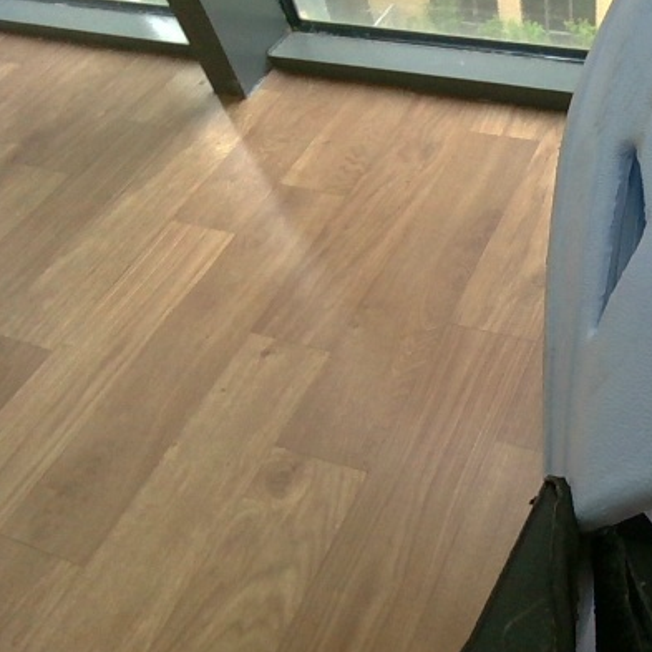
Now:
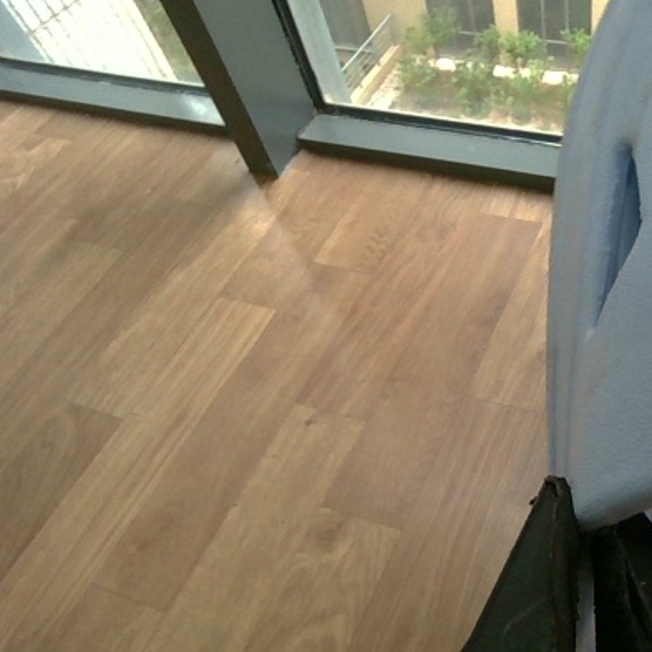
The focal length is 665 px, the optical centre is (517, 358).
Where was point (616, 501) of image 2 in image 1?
on the gripper
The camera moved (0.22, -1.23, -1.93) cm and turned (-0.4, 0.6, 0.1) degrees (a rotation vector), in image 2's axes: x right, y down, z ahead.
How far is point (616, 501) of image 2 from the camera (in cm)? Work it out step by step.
Same point in image 1: it moves with the camera, so can't triangulate
Estimated depth ≈ 7.8 cm
